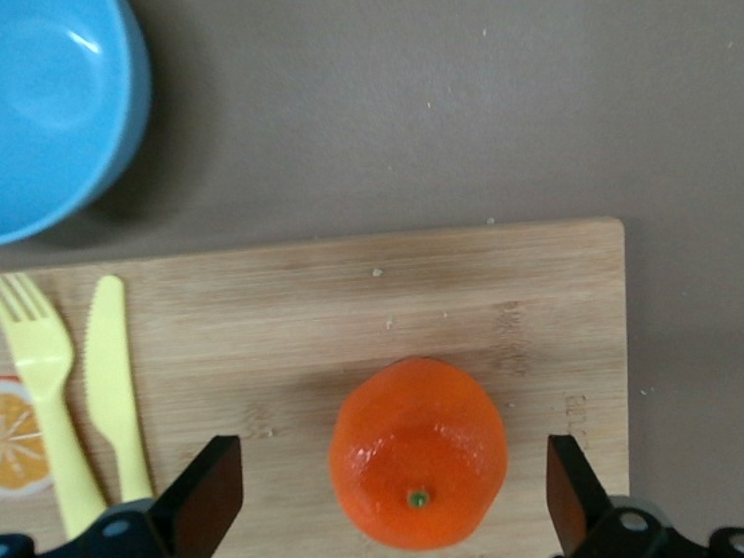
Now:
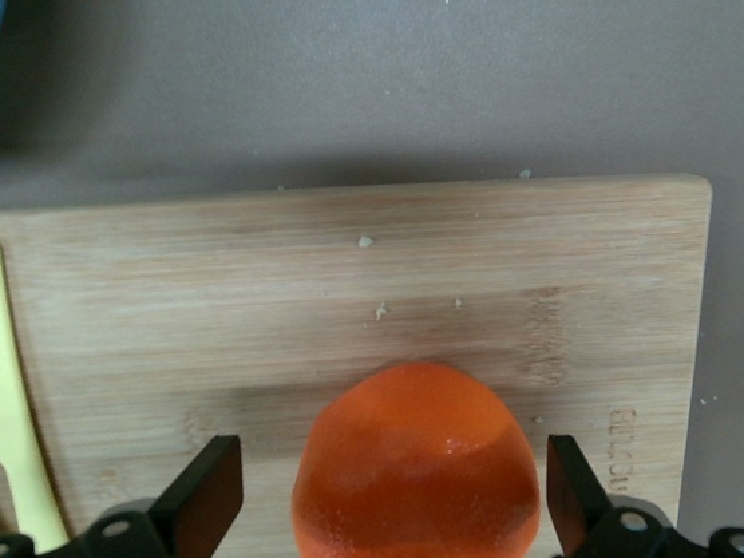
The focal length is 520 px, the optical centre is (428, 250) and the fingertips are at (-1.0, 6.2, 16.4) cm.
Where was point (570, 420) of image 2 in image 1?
[535, 405]
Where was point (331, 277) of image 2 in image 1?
[353, 299]
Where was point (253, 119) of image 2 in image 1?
[296, 190]
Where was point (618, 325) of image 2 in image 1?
[565, 329]
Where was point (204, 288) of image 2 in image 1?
[262, 310]
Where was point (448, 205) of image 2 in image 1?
[435, 244]
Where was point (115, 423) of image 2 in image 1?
[195, 415]
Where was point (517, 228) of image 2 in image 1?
[484, 259]
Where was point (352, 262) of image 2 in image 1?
[368, 288]
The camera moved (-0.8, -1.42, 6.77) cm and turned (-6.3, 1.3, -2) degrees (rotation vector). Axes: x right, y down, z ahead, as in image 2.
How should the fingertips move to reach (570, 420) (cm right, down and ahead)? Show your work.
In image 1: (535, 405)
Lens distortion: small
Corrected for the turn = (535, 405) rotated by (6.3, -1.3, 2) degrees = (516, 347)
Shift in y = 347 − 420 = -73 px
Pixels from centre = 347 − 250 = 97 px
Depth = (focal length × move down − pixels from centre × move ahead) ÷ shift = (520 × (-1.42) − 97 × 6.77) ÷ (-73) = (-738.4 − 656.69) ÷ (-73) = -1395.09 ÷ (-73) = 19.1 cm
Right of the camera = (x − centre x) × depth ÷ focal length = (570 − 428) × 19.1 ÷ 520 = 5.2 cm
Down from the camera = (y − centre y) × depth ÷ focal length = (420 − 250) × 19.1 ÷ 520 = 6.2 cm
From the fingertips = (right, down, depth) − fingertips = (5.2, 6.2, 19.1) − (-1.0, 6.2, 16.4) = (6.2, 0.0, 2.7) cm
Between the fingers? no
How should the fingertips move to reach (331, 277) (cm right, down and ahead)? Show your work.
In image 1: (353, 299)
Lens distortion: small
Corrected for the turn = (353, 299) rotated by (6.3, -1.3, 2) degrees = (341, 239)
Shift in y = 239 − 277 = -38 px
Pixels from centre = 239 − 250 = -11 px
Depth = (focal length × move down − pixels from centre × move ahead) ÷ shift = (520 × (-1.42) − (-11) × 6.77) ÷ (-38) = (-738.4 − (-74.47)) ÷ (-38) = -663.93 ÷ (-38) = 17.5 cm
Right of the camera = (x − centre x) × depth ÷ focal length = (331 − 428) × 17.5 ÷ 520 = -3.3 cm
Down from the camera = (y − centre y) × depth ÷ focal length = (277 − 250) × 17.5 ÷ 520 = 0.9 cm
From the fingertips = (right, down, depth) − fingertips = (-3.3, 0.9, 17.5) − (-1.0, 6.2, 16.4) = (-2.3, -5.3, 1.1) cm
Between the fingers? no
